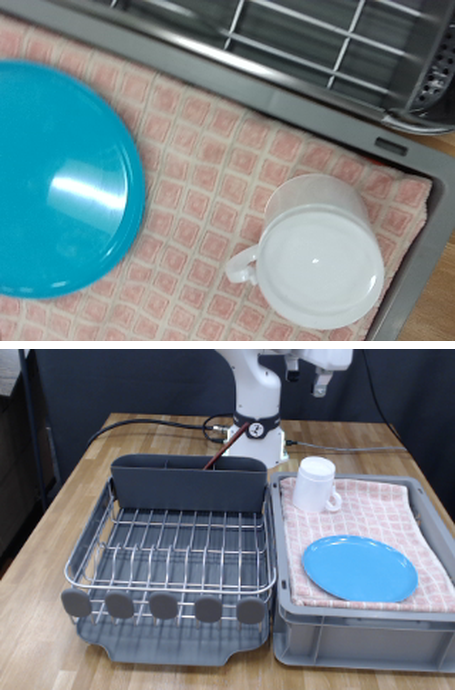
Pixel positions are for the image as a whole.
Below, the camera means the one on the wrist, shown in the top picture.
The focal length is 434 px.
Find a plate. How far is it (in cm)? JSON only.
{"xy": [57, 178], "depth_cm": 31.2}
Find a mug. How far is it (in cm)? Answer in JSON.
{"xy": [324, 267], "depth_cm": 23.3}
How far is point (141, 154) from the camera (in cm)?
31.1
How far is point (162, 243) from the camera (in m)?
0.318
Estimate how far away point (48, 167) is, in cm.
31.1
